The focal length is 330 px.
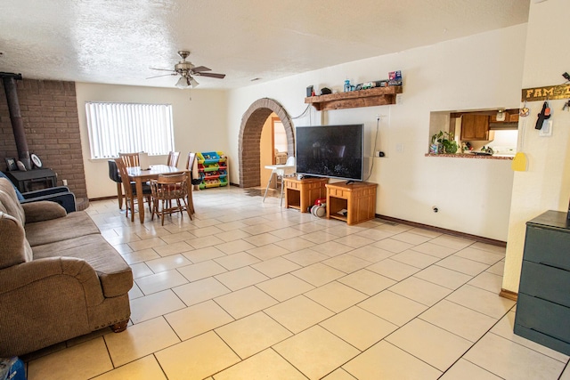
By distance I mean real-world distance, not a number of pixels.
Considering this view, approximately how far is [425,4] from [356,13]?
56cm

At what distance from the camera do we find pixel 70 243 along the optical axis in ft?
8.69

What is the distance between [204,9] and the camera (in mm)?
2775

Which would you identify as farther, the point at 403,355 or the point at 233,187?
the point at 233,187

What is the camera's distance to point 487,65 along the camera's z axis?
139 inches

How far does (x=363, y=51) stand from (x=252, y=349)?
148 inches

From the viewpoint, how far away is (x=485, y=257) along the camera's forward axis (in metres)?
3.36

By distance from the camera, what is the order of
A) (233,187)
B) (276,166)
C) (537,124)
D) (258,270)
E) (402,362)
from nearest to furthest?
(402,362) → (537,124) → (258,270) → (276,166) → (233,187)

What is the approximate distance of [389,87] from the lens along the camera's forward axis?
4258 mm

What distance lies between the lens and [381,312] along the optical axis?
238cm

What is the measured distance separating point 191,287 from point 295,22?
262cm

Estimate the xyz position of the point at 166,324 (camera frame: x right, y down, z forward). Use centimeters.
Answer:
(-83, 94, 227)

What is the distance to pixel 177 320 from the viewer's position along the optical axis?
7.57 feet

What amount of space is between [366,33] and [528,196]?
2.22m

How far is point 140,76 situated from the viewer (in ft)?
18.7

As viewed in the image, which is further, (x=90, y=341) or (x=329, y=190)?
(x=329, y=190)

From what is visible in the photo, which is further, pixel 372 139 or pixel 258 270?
pixel 372 139

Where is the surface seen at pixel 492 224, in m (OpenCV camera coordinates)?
(2.34, 0.39, 3.69)

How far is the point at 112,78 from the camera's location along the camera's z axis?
592cm

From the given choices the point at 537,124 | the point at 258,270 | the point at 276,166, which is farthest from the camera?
the point at 276,166

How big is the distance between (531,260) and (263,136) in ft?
21.2

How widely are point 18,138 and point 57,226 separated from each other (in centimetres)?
348

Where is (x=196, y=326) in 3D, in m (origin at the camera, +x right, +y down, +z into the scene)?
(-0.61, 0.94, 2.24)
